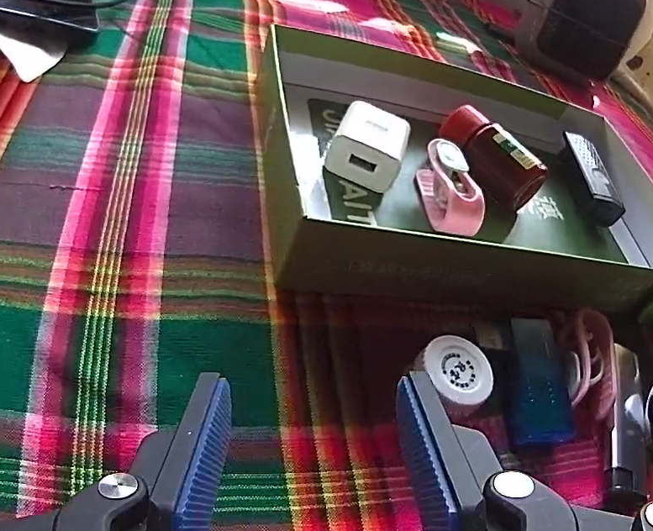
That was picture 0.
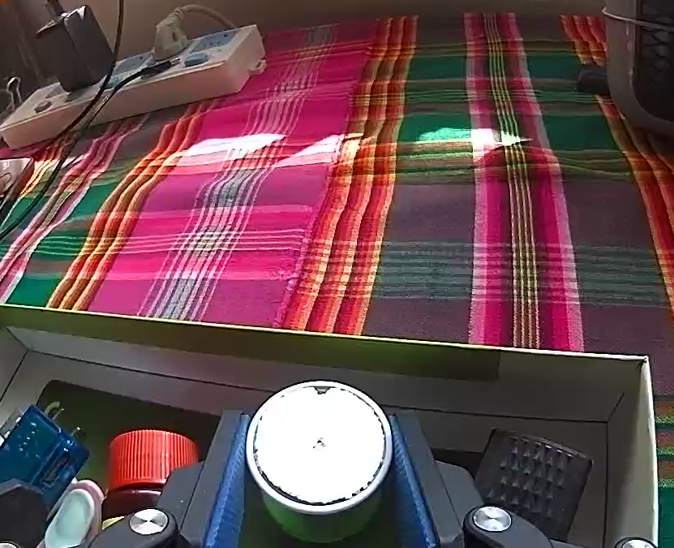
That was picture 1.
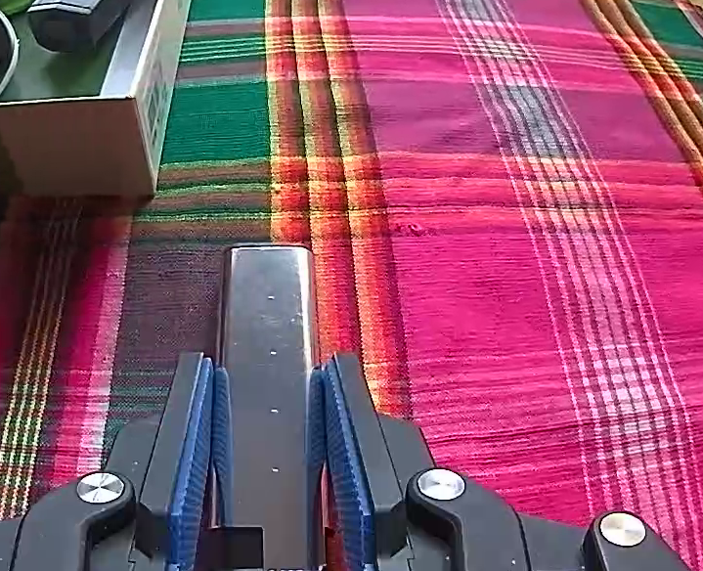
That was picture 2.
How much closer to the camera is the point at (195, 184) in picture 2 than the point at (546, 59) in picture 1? 12.1 cm
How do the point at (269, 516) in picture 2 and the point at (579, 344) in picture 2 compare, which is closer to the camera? the point at (269, 516) in picture 2
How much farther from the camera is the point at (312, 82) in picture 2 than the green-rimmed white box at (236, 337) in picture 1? 4.9 cm
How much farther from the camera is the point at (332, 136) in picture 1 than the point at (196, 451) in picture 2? 16.9 cm
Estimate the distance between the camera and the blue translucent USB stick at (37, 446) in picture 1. approx. 12.2 cm
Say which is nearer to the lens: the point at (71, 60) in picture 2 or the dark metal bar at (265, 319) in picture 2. the dark metal bar at (265, 319) in picture 2
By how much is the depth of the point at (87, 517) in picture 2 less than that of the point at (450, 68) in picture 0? 21.0 cm
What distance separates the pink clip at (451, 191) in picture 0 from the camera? approx. 21.5 cm
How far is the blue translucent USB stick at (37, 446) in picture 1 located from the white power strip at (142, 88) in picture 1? approx. 29.0 cm
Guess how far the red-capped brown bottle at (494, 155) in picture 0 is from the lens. approx. 24.3 cm
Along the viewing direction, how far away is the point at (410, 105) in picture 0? approx. 29.1 cm
